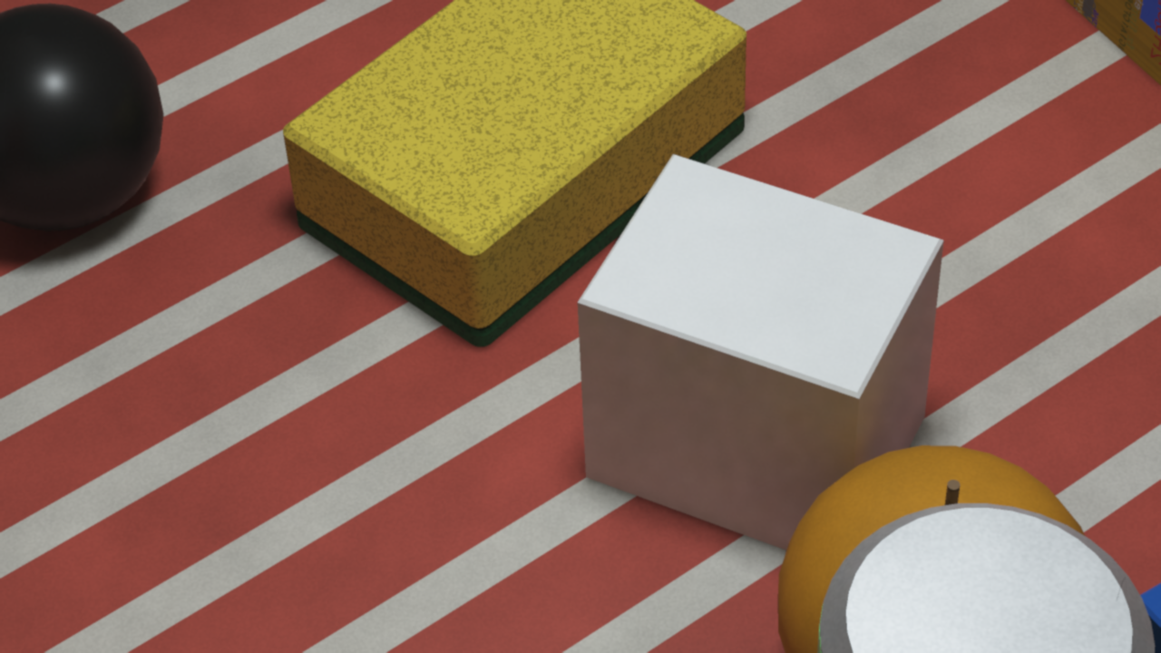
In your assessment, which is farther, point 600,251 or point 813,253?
point 600,251

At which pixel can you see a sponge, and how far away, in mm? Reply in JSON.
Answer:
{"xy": [511, 145], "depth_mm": 619}

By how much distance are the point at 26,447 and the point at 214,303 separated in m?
0.060

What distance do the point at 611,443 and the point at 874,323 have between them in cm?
7.3

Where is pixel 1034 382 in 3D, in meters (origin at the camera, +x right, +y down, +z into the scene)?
(0.108, 0.013, 0.611)

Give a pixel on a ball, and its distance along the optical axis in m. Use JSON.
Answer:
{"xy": [72, 117], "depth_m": 0.615}

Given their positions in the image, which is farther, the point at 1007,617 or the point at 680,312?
the point at 680,312

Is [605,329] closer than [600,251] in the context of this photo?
Yes

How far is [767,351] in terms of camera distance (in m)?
0.538

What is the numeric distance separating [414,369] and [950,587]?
0.235 m

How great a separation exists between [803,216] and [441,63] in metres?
0.120

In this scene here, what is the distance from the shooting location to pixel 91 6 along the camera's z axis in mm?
712

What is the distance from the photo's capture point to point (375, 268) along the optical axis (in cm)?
63.6

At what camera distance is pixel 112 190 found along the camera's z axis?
2.068ft

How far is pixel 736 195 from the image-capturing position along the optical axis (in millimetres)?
568

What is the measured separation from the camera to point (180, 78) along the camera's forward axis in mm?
691

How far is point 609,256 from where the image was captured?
1.829 ft

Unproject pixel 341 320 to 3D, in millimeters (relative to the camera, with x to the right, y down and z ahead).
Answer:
(-59, -1, 632)

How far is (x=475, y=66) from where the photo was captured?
25.12 inches
